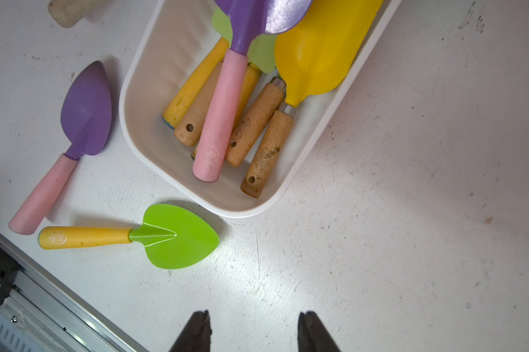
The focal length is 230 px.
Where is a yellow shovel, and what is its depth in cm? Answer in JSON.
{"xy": [316, 49], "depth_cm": 20.5}
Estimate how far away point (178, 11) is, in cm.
20.2
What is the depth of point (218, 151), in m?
0.19
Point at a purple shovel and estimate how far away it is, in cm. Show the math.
Location: (87, 103)
Opposite edges: (36, 229), (105, 74)
Span in pixels = √((105 - 36)² + (229 - 74)²) = 170 px
Real span ≈ 19.8 cm
Distance from the camera = focal length · real span / span in pixels = 230 · 19.8 / 170 = 26.8 cm
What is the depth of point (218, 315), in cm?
27.2
